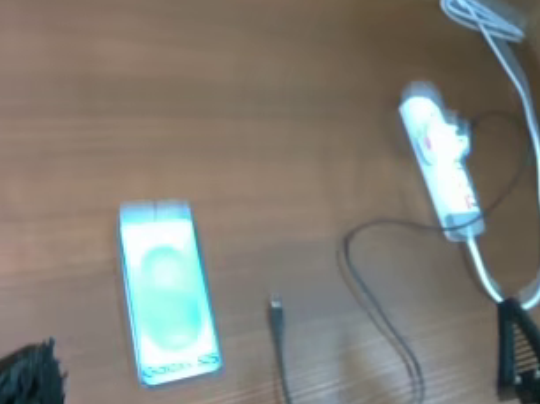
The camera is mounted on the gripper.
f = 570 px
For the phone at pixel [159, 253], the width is 68 mm.
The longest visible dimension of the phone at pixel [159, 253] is 160 mm.
